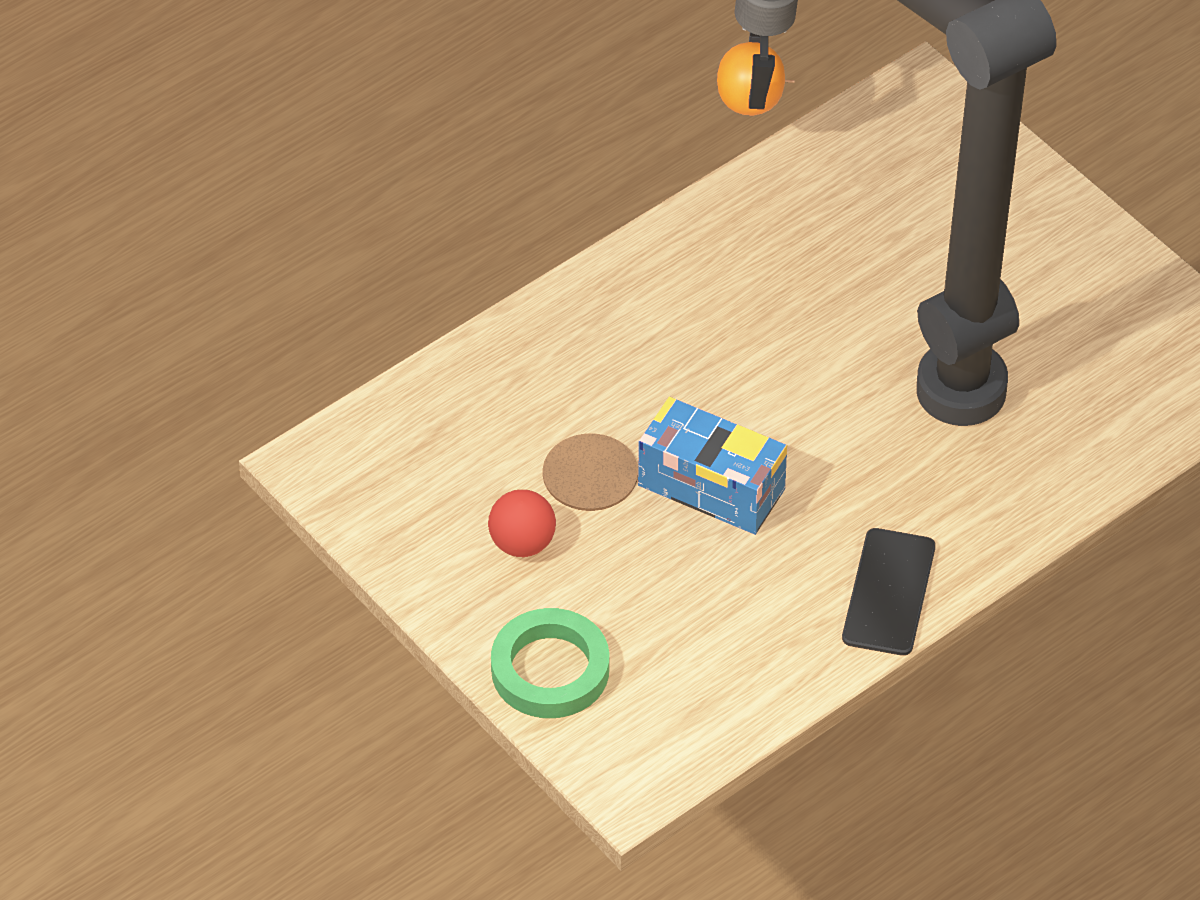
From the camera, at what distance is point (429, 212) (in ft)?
19.323

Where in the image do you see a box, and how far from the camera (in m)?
(712,465), 4.393 m

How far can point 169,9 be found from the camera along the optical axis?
240.98 inches

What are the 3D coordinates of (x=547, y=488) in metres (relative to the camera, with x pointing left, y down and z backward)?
(0.052, 0.038, -4.465)

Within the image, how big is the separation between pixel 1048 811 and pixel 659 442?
43.13 inches

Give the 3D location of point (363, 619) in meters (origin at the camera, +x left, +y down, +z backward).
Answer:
(0.289, 0.207, -5.478)

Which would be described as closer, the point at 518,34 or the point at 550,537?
the point at 550,537

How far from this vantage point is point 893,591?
172.33 inches

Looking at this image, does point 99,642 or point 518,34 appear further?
point 518,34

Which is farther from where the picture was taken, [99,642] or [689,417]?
[99,642]

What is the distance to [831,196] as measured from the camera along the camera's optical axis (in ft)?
15.450

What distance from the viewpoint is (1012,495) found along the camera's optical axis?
4461mm

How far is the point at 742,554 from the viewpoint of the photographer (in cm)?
441.6

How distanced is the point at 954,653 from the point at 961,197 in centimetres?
126.2

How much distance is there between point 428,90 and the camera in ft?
19.769

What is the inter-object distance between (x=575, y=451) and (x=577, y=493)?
0.053 meters

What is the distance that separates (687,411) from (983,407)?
30.4cm

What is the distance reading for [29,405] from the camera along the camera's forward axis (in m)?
5.689
